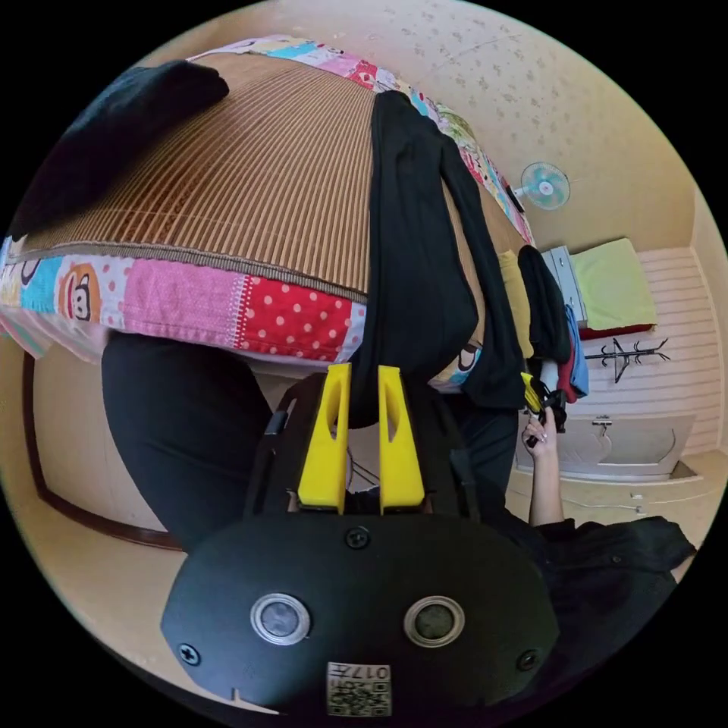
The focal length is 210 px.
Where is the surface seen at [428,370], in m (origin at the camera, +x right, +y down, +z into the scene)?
(0.095, -0.003, 0.316)

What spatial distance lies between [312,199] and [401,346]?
239 millimetres

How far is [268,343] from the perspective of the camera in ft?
0.734

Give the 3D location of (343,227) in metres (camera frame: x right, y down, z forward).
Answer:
(-0.031, -0.196, 0.250)

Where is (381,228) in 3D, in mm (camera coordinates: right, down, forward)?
(21, -207, 268)

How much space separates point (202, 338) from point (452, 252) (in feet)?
1.426

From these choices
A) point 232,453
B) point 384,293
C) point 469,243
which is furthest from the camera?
point 469,243

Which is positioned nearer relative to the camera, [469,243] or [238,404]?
[238,404]

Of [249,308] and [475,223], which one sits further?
[475,223]

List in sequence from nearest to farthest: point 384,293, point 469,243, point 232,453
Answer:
1. point 232,453
2. point 384,293
3. point 469,243

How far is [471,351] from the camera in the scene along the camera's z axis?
1.293ft

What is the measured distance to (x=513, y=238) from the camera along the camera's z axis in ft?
2.596

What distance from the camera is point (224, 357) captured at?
0.782 feet

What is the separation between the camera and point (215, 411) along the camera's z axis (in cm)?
18.2

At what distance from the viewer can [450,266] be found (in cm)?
35.1

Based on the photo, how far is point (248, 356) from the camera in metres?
0.238

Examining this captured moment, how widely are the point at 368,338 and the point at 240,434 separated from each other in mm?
177

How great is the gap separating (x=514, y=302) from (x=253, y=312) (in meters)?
0.711

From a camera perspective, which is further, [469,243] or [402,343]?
[469,243]

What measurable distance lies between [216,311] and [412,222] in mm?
329

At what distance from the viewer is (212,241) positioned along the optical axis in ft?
0.548

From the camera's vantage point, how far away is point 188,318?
16.9cm

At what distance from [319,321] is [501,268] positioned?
25.70 inches
